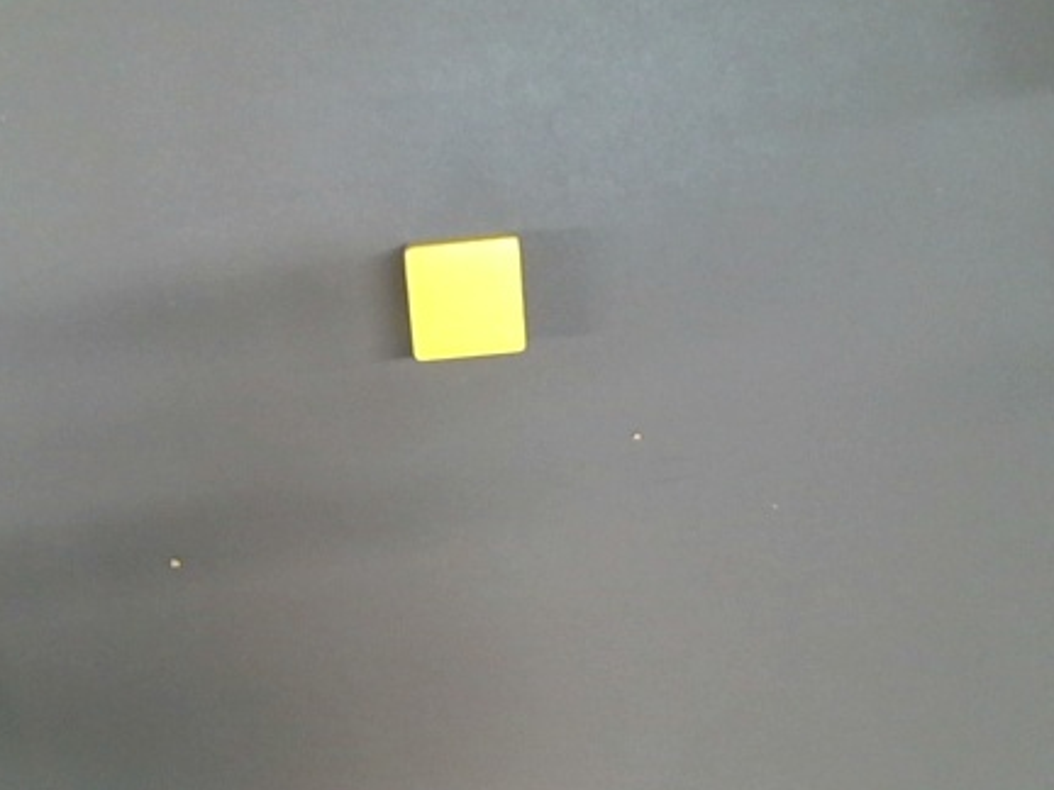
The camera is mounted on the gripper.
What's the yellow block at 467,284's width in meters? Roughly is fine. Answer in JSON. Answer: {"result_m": 0.05}
